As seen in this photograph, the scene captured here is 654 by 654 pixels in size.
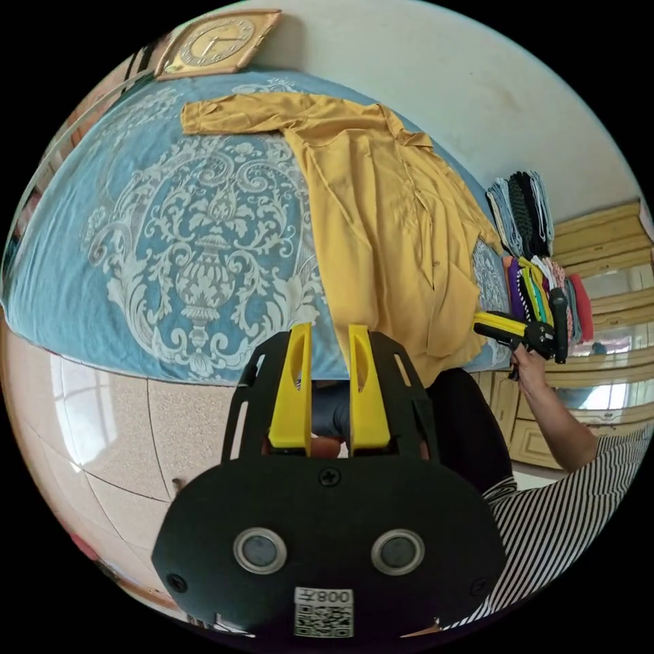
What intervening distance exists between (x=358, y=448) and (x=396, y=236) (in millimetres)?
381

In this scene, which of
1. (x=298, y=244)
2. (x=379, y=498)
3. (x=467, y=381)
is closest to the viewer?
(x=379, y=498)

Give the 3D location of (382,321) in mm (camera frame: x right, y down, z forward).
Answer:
(85, -18, 292)

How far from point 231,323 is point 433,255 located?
42.4 cm

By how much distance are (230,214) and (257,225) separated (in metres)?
0.044

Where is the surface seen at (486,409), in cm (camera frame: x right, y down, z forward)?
(37.8, 18.4, 34.2)

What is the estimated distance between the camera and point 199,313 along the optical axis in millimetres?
197

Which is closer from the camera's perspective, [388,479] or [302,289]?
[388,479]

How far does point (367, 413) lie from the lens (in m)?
0.070

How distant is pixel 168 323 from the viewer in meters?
0.180

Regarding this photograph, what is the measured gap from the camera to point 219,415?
68.1 centimetres

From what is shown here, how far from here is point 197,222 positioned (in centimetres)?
20.0

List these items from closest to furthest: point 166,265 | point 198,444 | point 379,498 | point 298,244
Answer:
point 379,498, point 166,265, point 298,244, point 198,444

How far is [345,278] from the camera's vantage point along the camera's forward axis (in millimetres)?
274

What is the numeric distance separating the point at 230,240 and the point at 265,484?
26.8 centimetres

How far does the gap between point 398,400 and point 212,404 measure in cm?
82.9

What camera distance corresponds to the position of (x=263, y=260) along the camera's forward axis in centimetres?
23.5

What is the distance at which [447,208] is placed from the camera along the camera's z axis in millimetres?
436

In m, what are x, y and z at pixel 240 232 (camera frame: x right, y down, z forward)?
(-0.120, -0.137, 0.225)

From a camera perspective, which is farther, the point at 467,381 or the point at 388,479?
the point at 467,381

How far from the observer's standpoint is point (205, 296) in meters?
0.202

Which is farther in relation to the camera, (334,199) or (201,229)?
(334,199)

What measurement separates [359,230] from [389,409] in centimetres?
30.9
